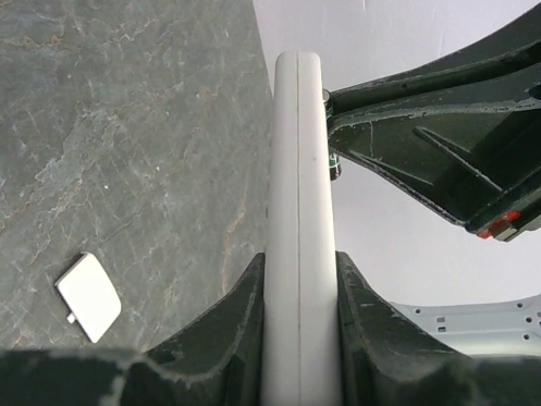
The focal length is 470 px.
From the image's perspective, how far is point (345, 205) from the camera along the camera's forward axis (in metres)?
0.83

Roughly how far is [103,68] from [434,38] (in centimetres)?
53.4

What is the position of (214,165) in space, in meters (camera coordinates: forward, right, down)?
(0.515, -0.058, -0.040)

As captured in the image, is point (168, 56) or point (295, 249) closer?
point (295, 249)

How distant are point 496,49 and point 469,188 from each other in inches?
2.26

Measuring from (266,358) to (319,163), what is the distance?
0.07 m

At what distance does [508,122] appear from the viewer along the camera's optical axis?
17.7 centimetres

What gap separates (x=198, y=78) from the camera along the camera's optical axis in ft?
1.65

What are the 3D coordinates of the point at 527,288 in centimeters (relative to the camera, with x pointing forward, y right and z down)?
(79.4, 45.5, 15.2)

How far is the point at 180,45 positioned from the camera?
47.0 centimetres

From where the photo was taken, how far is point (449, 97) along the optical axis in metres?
0.17

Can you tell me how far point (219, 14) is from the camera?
0.58 m

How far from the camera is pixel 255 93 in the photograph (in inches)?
26.73

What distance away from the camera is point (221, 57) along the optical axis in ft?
1.88

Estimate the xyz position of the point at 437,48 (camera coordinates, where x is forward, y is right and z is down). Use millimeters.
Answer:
(704, 257, -238)

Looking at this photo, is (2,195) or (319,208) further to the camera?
(2,195)

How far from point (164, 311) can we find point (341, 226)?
511 millimetres

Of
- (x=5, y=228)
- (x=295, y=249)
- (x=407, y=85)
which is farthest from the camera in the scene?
(x=5, y=228)

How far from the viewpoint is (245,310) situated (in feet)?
0.32

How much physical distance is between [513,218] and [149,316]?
0.898 feet

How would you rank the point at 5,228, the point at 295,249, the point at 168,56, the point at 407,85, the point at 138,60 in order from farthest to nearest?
1. the point at 168,56
2. the point at 138,60
3. the point at 5,228
4. the point at 407,85
5. the point at 295,249

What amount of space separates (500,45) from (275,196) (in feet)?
0.39

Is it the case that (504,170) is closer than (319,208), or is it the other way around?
(319,208)
